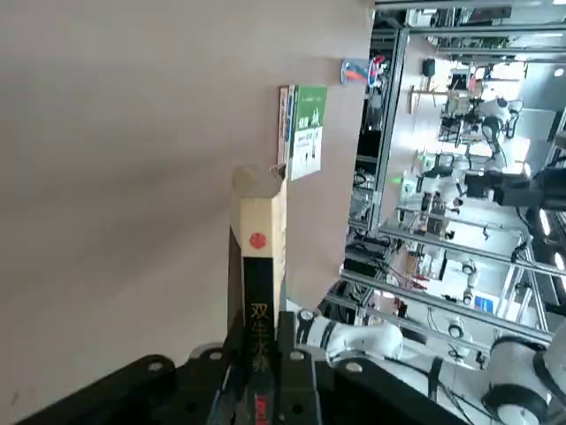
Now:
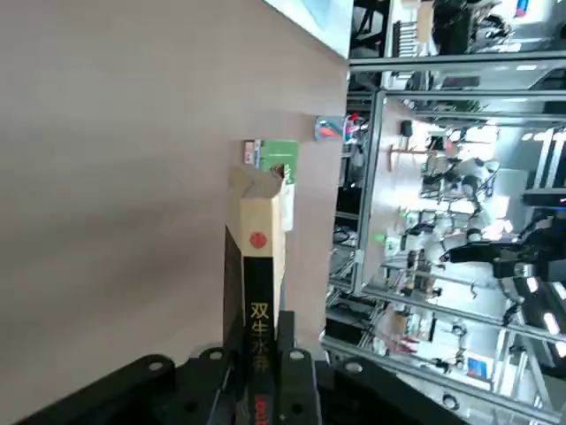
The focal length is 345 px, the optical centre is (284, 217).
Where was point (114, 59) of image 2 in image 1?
[178, 17]
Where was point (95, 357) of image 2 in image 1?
[171, 270]
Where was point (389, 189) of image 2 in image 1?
[408, 131]
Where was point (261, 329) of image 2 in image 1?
moved
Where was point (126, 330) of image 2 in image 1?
[191, 251]
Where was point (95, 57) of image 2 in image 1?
[164, 17]
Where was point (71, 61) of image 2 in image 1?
[147, 22]
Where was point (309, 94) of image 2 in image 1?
[336, 37]
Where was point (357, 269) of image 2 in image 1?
[374, 211]
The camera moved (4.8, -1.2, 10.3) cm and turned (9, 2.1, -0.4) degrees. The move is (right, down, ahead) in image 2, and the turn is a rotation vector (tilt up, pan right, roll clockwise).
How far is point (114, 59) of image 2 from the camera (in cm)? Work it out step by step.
Match in image 1: (178, 17)
Lens distortion: small
Corrected for the turn = (178, 17) rotated by (-9, -2.1, 0.4) degrees = (173, 81)
Parallax in x = 173 - 114 = 59 px
Pixels from centre = 173 - 284 = -111 px
Depth = (focal length * move right - pixels from centre * move ahead) / parallax = (345 * 4.8 - (-111) * 10.3) / 59 = (1656 - (-1143.3)) / 59 = 2799.3 / 59 = 47.4 cm
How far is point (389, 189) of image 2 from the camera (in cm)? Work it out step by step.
Match in image 1: (408, 131)
Lens distortion: small
Corrected for the turn = (408, 131) rotated by (-9, -2.1, 0.4) degrees = (391, 188)
Parallax in x = 391 - 389 = 2 px, too small to triangulate
Depth ≈ 242.1 cm
